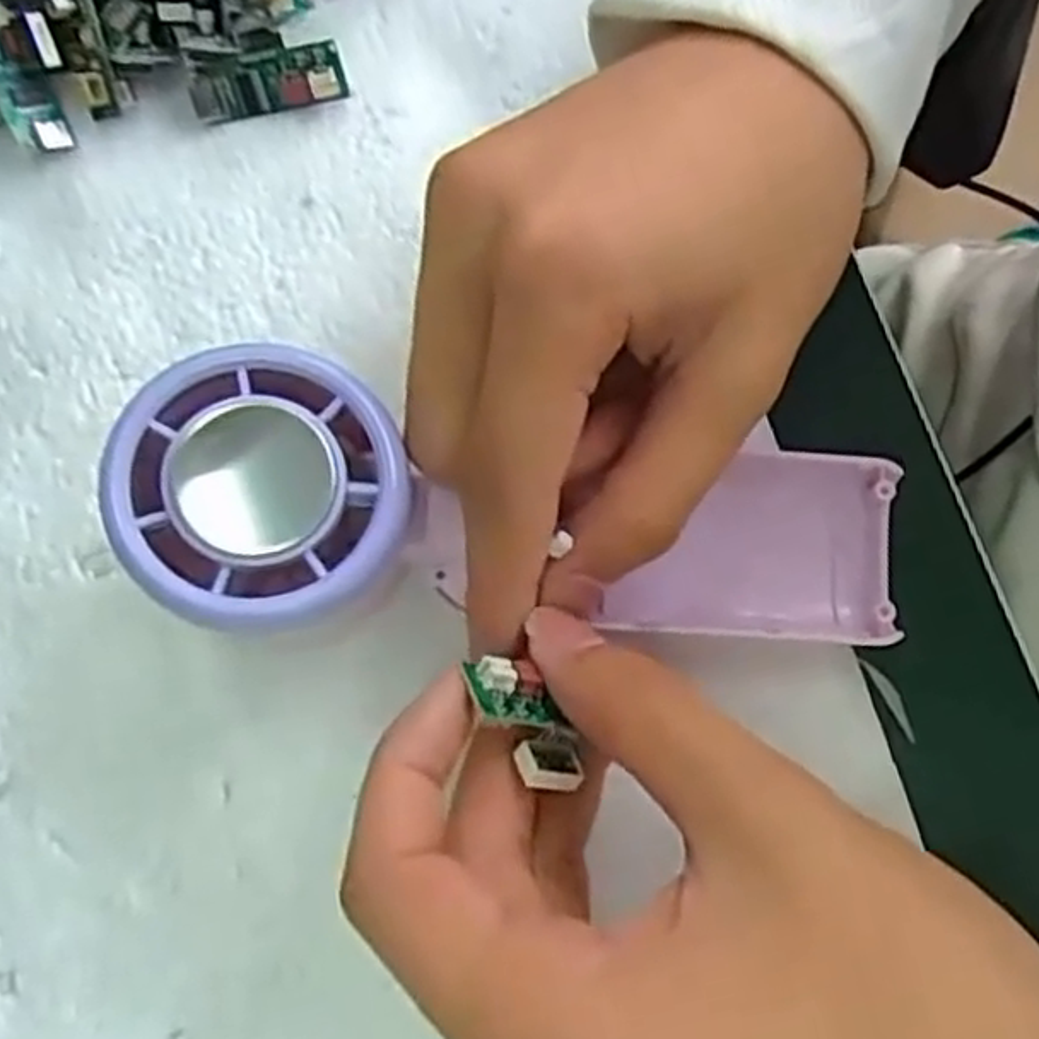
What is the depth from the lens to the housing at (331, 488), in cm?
23.1
